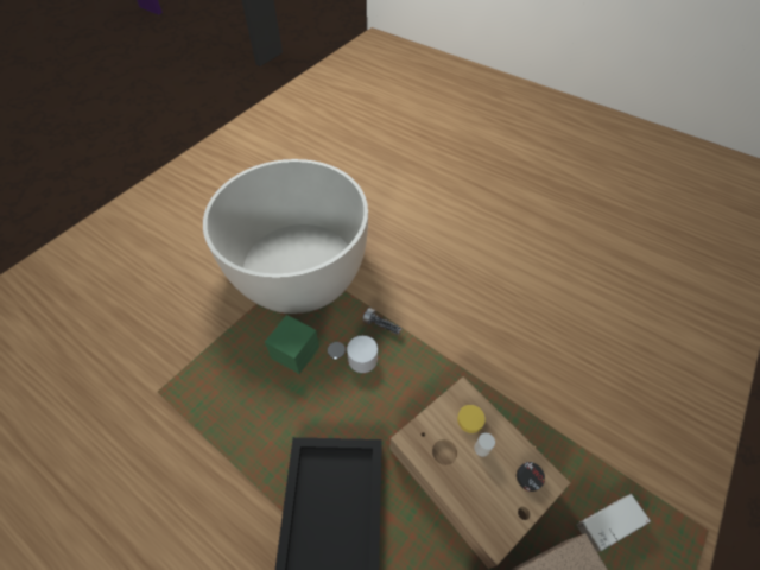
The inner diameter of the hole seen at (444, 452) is 23 mm.
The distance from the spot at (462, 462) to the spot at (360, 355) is 151 mm.
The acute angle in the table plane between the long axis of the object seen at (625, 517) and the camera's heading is 66 degrees.
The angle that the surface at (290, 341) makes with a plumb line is 90 degrees.
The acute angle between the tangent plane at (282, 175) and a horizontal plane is 88 degrees.
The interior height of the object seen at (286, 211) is 96 mm.
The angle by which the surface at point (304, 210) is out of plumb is 19 degrees.
